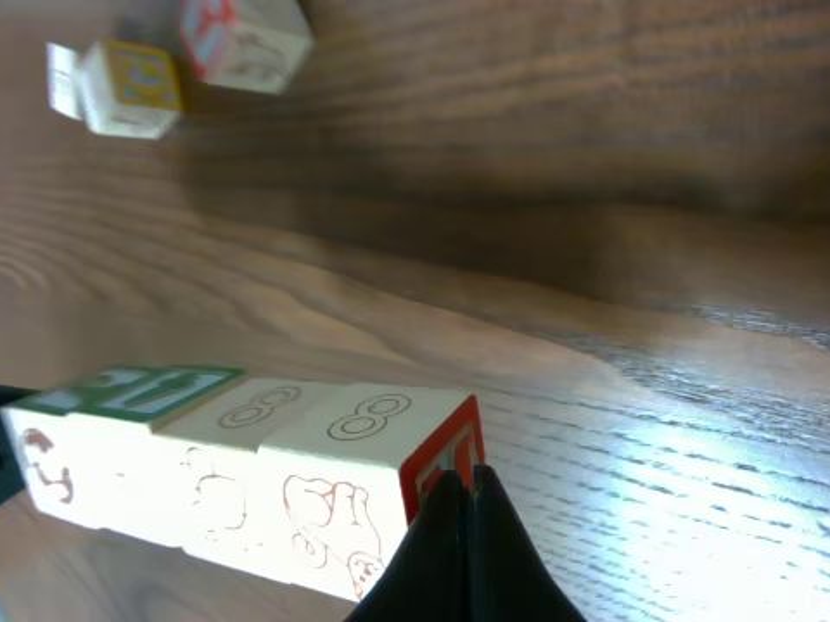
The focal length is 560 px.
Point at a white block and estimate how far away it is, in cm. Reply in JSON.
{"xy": [355, 460], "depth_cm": 9.0}
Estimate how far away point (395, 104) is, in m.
0.177
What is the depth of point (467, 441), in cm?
10.7
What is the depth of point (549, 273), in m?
0.152
